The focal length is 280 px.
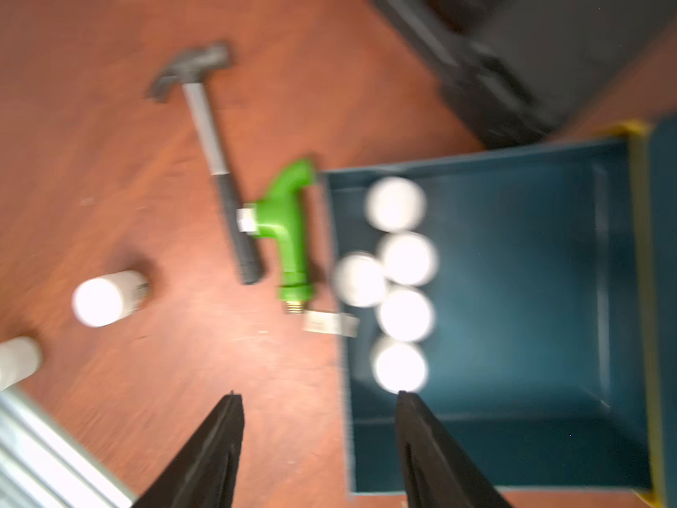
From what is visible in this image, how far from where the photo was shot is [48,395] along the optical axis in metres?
0.239

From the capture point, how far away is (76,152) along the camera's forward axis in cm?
21.9

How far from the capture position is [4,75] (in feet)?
0.701

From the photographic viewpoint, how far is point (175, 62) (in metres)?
0.203

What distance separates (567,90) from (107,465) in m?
0.425

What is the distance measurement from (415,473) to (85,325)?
0.922ft

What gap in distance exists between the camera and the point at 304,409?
0.238 metres

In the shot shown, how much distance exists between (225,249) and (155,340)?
0.314 feet

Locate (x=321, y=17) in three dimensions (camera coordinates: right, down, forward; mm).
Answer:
(-13, -164, 209)

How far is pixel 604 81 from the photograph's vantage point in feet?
0.512

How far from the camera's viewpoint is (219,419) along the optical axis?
7.7 cm

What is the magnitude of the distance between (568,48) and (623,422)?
0.756 feet

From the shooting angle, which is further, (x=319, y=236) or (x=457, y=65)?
(x=319, y=236)

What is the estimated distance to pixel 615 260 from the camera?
208 millimetres

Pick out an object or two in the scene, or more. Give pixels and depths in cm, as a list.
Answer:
- green toy drill (284, 229): 20.2 cm
- open teal drawer (521, 263): 22.2 cm

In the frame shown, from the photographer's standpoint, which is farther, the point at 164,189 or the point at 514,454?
the point at 164,189

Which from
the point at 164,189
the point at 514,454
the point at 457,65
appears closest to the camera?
the point at 457,65

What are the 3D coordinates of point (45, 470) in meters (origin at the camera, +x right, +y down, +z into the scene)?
(-0.264, 0.182, 0.244)
